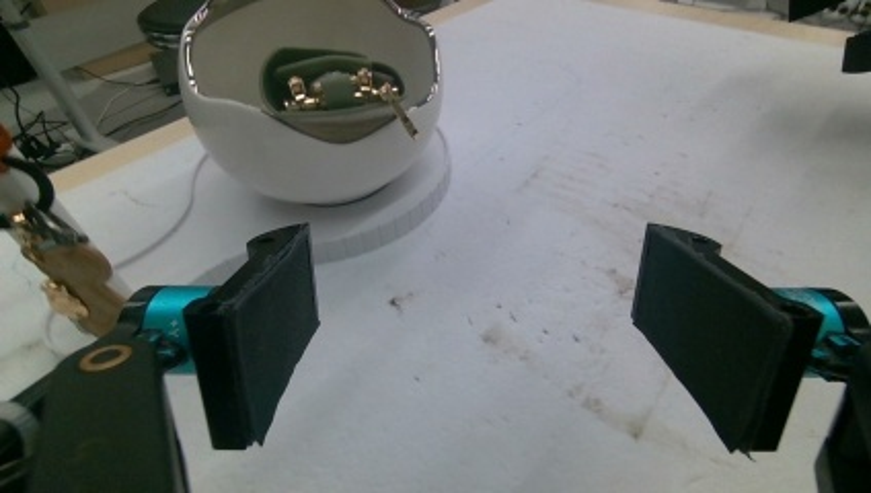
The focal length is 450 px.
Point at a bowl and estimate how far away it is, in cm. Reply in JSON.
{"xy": [311, 155], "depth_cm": 20.3}
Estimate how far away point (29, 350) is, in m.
0.210
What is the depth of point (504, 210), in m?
0.274
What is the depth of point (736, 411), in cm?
7.6
